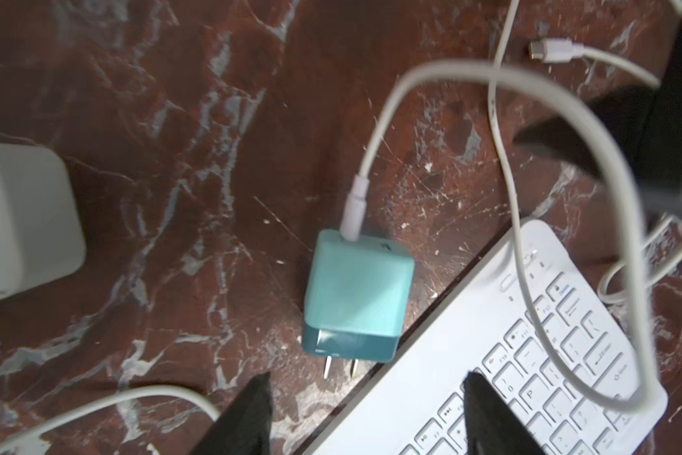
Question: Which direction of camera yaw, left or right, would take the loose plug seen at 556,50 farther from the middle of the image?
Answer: left

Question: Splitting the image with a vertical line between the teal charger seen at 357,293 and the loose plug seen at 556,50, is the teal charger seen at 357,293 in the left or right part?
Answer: left

